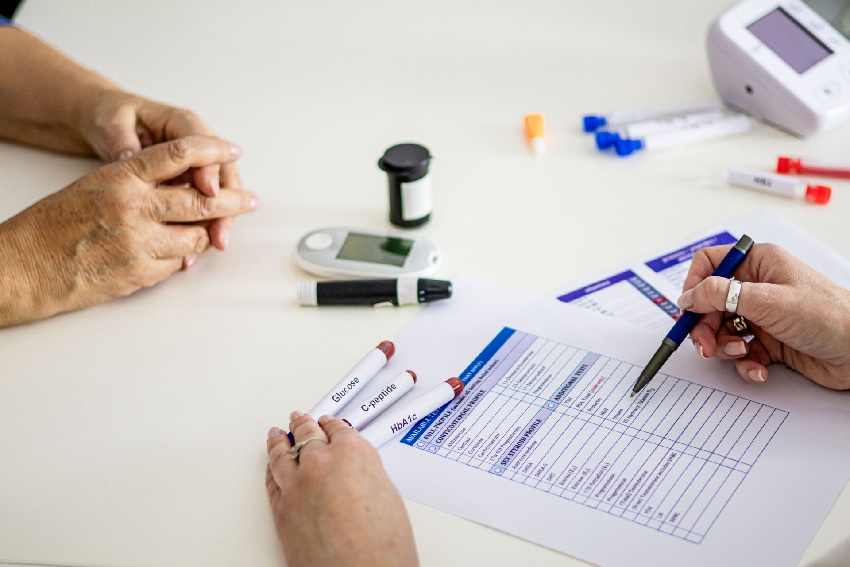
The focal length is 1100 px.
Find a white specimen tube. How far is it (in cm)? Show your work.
Position in the image: (648, 114)
Opposite edges: (584, 124), (722, 102)
Apparent size = sqrt((722 - 584)^2 + (124 - 102)^2) = 140 px
Real size ≈ 10.9 cm
Depth = focal length * real size / apparent size = 1100 * 10.9 / 140 = 85.6 cm
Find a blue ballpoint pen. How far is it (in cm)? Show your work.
Position in the image: (690, 316)
Opposite edges: (631, 396), (750, 238)
Apparent size = sqrt((750 - 631)^2 + (396 - 238)^2) = 198 px
Real size ≈ 11.8 cm
Depth = focal length * real size / apparent size = 1100 * 11.8 / 198 = 65.6 cm
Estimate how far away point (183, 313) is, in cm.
71.5
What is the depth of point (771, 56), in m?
0.83
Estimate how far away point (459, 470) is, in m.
0.61
